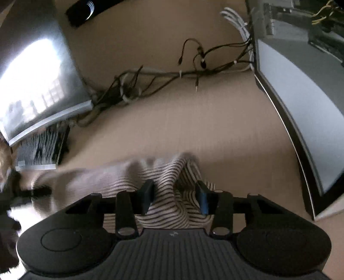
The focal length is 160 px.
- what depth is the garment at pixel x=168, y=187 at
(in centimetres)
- 12.0 cm
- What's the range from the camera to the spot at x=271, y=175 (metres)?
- 0.190 m
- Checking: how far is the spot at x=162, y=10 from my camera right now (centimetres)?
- 29.7 cm
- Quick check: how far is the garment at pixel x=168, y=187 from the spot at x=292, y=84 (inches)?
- 8.4 in
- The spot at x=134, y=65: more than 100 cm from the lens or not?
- no
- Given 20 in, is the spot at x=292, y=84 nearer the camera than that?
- yes
